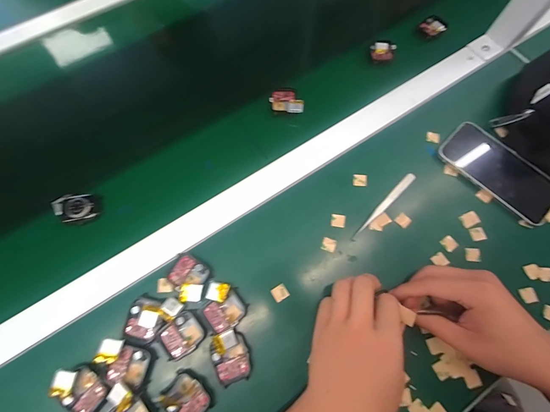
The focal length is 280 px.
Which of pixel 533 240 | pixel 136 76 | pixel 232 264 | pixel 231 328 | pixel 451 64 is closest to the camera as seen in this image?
pixel 231 328

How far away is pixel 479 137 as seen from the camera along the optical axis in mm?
370

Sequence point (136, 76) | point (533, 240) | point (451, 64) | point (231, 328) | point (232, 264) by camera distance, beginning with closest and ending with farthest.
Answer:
point (231, 328) < point (533, 240) < point (451, 64) < point (232, 264) < point (136, 76)

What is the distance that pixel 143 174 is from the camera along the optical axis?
1.01 meters

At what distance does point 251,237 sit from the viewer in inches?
22.42

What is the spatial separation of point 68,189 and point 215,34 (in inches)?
27.09

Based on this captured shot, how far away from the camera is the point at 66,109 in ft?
2.76

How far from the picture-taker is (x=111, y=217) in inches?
35.33

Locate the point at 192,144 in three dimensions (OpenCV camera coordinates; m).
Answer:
(-0.321, -0.238, 1.077)

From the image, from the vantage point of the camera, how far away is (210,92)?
104.1 centimetres

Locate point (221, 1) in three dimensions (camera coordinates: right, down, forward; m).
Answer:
(-0.172, -0.661, 0.893)

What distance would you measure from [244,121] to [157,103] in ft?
1.05

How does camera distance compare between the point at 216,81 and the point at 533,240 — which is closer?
the point at 533,240

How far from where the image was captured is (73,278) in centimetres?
75.3

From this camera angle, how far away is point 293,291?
0.57 meters

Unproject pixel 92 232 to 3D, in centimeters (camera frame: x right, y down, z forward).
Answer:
(-54.7, 7.8, 83.0)

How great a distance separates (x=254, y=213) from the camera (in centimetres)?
57.1

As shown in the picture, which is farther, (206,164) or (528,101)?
(206,164)

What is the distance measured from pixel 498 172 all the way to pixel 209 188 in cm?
93.8

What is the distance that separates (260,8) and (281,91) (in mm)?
684

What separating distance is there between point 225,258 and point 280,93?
32.5 cm

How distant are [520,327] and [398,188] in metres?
0.18

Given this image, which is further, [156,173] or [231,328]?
[156,173]
